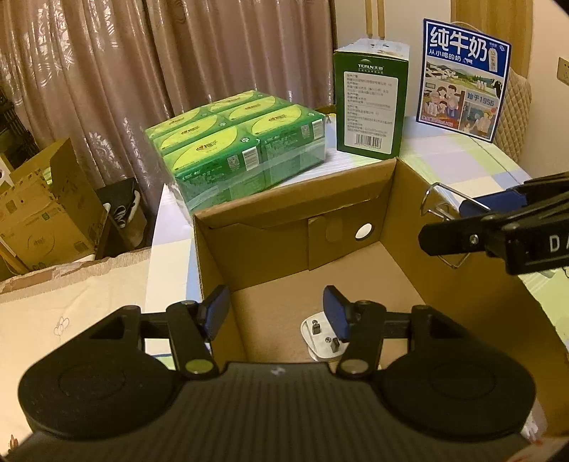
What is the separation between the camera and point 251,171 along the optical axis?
15.10 inches

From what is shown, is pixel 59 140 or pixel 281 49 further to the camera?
pixel 281 49

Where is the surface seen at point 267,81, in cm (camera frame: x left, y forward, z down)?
(5.4, 121.1, -73.1)

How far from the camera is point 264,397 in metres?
0.050

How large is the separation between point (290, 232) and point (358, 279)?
107mm

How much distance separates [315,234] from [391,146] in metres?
0.282

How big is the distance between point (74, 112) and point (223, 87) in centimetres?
84.3

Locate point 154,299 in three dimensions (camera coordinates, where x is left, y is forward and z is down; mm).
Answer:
(159, 307, 95)

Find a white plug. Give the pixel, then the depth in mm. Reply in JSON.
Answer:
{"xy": [320, 338], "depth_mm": 233}

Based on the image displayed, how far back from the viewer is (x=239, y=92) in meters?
1.241

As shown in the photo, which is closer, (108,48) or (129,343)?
(129,343)

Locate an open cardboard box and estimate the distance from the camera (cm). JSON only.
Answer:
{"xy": [356, 227], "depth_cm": 29.4}

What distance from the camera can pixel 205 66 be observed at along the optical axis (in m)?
1.079

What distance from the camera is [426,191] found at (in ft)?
0.708

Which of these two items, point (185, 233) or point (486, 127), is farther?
point (486, 127)

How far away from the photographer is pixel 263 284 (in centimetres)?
30.7

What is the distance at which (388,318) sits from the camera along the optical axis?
0.088 meters

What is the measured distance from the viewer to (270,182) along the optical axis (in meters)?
0.423

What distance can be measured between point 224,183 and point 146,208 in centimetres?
129.1

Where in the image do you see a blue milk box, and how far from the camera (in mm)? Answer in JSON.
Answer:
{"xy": [462, 75], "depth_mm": 432}
